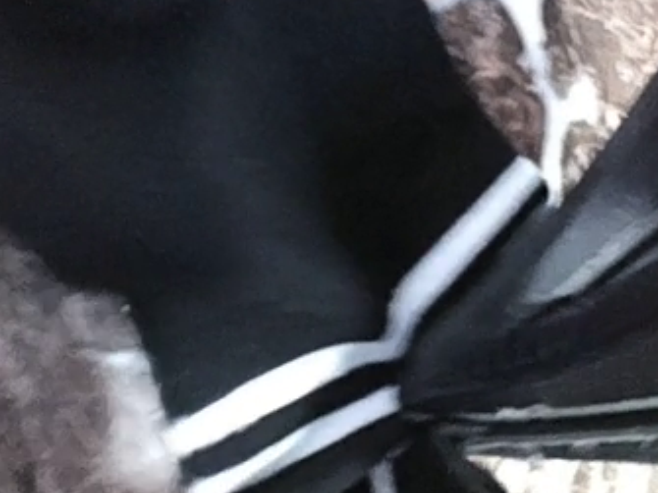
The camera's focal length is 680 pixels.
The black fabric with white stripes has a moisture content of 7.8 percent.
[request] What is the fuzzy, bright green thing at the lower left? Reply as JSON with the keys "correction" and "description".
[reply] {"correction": "The fuzzy thing at the lower left is not bright green; it is brownish-grey with a whitish edge.", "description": "It looks soft and furry, but it is too blurry to say exactly what it is."}
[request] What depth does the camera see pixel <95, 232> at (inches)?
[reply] Pixel <95, 232> sits about 3.2 inches away.
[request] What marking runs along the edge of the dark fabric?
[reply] Two white stripes run along the edge of the dark fabric.
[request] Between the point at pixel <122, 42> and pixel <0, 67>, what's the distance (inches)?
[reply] roughly 0.6 inches
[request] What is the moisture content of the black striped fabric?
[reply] The moisture content of the black striped fabric is 7.8 percent.
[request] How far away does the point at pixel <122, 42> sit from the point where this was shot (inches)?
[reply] Its depth is about 3.2 inches.
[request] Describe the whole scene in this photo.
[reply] A blurry close-up shows a large piece of black fabric with white stripes near its edge. Something fuzzy and brownish-grey with a whitish edge is at the lower left, and a brown and white patterned surface shows at the upper right. Dark, partly shiny parts come in from the right side.
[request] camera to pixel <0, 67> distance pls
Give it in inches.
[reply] Roughly 2.9 inches.
